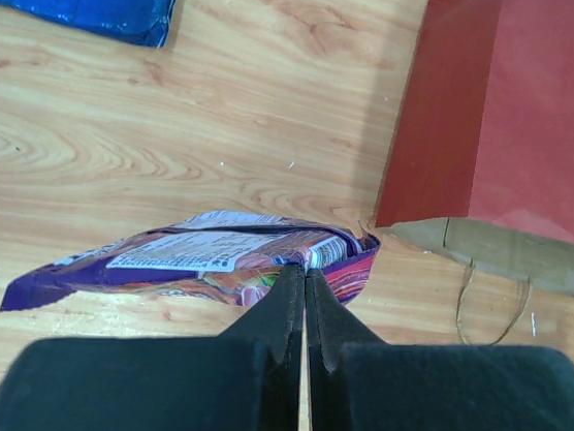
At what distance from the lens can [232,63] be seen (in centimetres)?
37.8

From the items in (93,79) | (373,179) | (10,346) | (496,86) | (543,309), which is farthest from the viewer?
(543,309)

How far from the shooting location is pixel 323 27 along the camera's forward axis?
404 millimetres

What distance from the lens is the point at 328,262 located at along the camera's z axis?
0.521ft

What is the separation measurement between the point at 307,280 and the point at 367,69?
341 millimetres

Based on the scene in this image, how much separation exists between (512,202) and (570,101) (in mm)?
94

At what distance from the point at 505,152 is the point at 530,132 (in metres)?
0.026

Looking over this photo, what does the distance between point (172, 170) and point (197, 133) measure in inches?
1.55

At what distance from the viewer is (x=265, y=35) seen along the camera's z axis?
1.276 ft

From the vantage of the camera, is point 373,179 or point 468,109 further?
point 373,179

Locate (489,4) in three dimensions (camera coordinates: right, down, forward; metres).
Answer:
(0.163, -0.169, 0.316)

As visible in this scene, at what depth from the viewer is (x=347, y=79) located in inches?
15.94

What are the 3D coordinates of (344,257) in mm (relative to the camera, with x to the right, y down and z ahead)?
(24, 18, 168)

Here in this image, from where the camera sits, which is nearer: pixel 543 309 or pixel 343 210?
pixel 343 210

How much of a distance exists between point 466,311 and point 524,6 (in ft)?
0.929

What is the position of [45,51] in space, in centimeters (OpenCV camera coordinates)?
(-19.9, -13.5, 34.2)

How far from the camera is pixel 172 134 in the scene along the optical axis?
1.179 ft

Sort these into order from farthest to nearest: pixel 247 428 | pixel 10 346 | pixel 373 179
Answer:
pixel 373 179 > pixel 10 346 > pixel 247 428

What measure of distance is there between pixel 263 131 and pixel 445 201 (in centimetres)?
17.7

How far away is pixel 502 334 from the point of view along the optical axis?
16.48 inches

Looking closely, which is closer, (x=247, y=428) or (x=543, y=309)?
(x=247, y=428)

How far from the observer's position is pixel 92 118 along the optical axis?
34.5cm

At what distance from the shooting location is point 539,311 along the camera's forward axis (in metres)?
0.433
